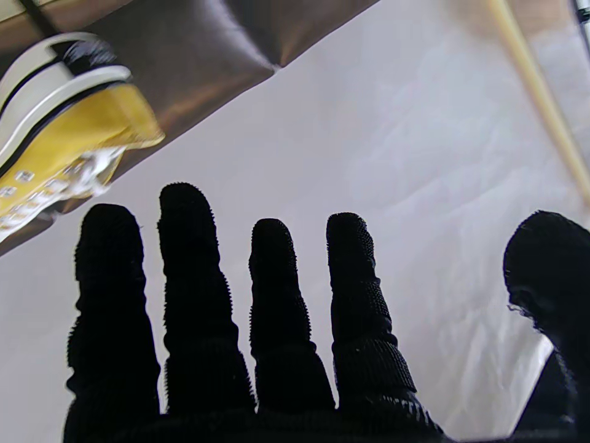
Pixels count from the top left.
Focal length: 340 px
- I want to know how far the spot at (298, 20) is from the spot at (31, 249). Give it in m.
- 0.535 m
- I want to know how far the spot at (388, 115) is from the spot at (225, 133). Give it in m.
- 0.328 m
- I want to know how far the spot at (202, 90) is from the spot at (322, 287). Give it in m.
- 0.366 m
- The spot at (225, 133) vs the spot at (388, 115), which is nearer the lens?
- the spot at (225, 133)
